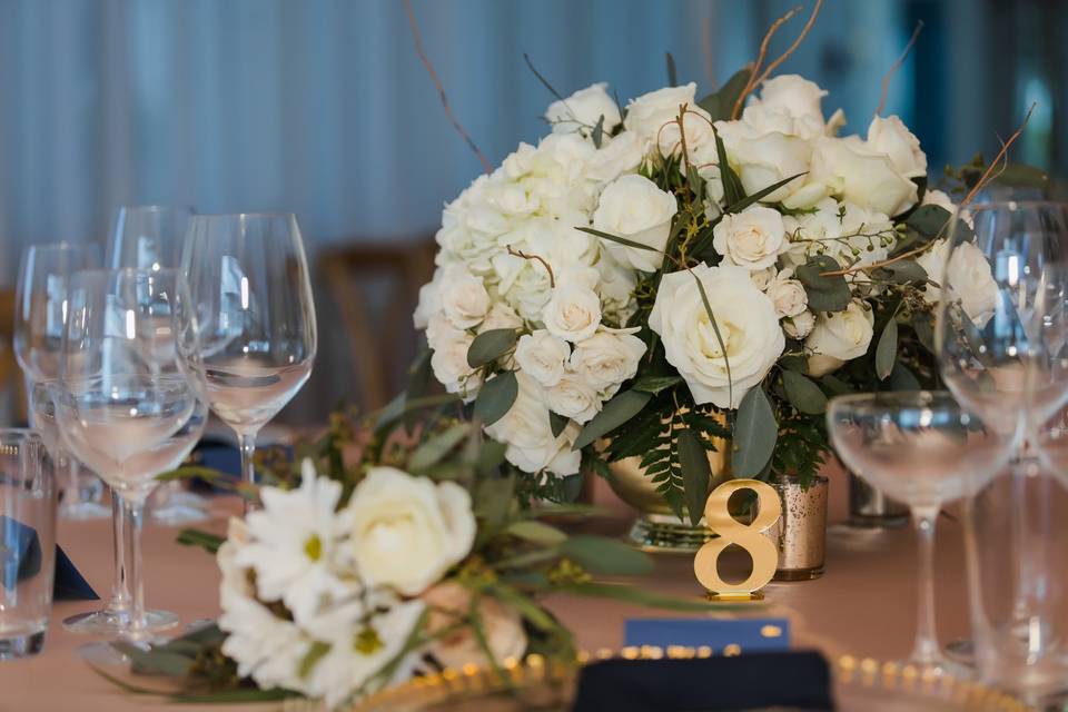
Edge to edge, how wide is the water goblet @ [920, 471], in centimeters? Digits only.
8.5
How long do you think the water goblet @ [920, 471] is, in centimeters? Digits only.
14.8
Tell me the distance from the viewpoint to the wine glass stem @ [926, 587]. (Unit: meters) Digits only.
1.129
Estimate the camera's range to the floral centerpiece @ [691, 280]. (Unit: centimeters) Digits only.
130.9
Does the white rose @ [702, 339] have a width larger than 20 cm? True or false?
False.
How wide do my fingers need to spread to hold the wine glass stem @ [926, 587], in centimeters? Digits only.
0.8
